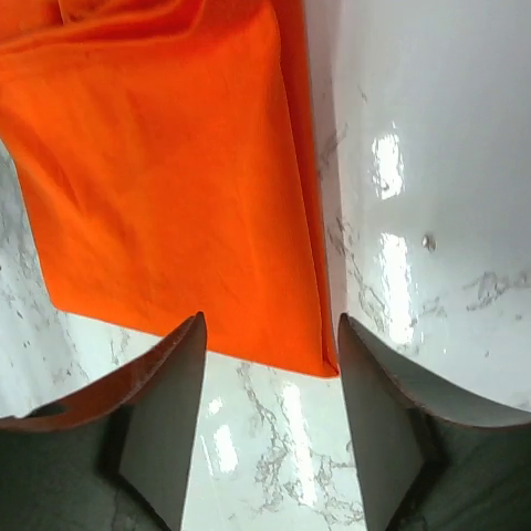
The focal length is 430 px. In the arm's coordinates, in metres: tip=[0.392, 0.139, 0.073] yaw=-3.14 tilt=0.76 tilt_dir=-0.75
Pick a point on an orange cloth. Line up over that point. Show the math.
Orange cloth: at (152, 118)
Spot straight below the gripper: (348, 271)
Error right in the picture ≈ -0.097 m
Error up in the picture ≈ 0.064 m
Picture right, in the arm's axes = (cos(yaw), sin(yaw)) = (cos(-3.14), sin(-3.14)) = (-1.000, -0.002)
Picture up, in the arm's axes = (-sin(yaw), cos(yaw)) = (0.002, -1.000)
Move = error right × picture right + error up × picture up = -0.097 × (-1.000, -0.002) + 0.064 × (0.002, -1.000) = (0.097, -0.064) m
Goal = tip + move = (0.392, 0.139) + (0.097, -0.064) = (0.489, 0.075) m
Length of the move = √(0.097² + (-0.064)²) = 0.116 m
Lined up already (within 0.02 m)? 0.116 ≥ 0.02, so no
